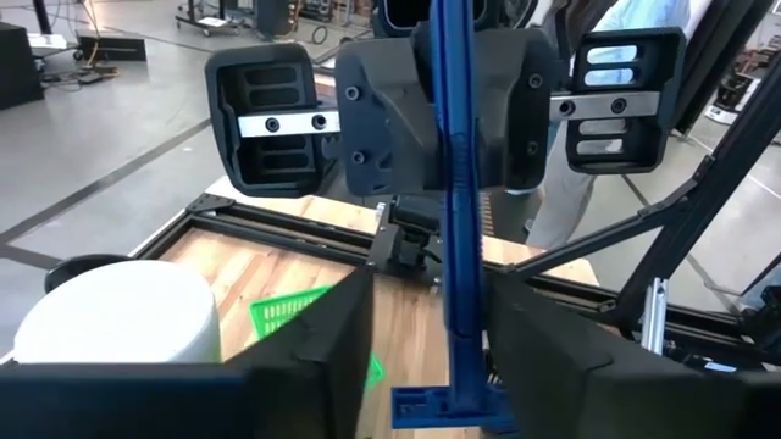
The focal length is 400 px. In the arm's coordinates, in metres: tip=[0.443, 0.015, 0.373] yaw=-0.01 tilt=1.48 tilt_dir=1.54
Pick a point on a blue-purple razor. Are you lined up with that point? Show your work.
Blue-purple razor: pixel (454, 245)
Going straight down, the gripper lands at: (429, 291)
Gap right in the picture ≈ 0.002 m
Gap up in the picture ≈ -0.001 m
Picture right, in the arm's axes = (cos(yaw), sin(yaw)) = (cos(-0.01), sin(-0.01)) = (1.000, -0.010)
Picture up, in the arm's axes = (-sin(yaw), cos(yaw)) = (0.010, 1.000)
Move = gap right · picture right + gap up · picture up = 0.002 · (1.000, -0.010) + (-0.001) · (0.010, 1.000) = (0.002, -0.001) m
Target = tip + move = (0.443, 0.015) + (0.002, -0.001) = (0.445, 0.014) m
Length of the move = √(0.002² + (-0.001)²) = 0.002 m
Lined up (within 0.02 m)? 0.002 < 0.02, so yes
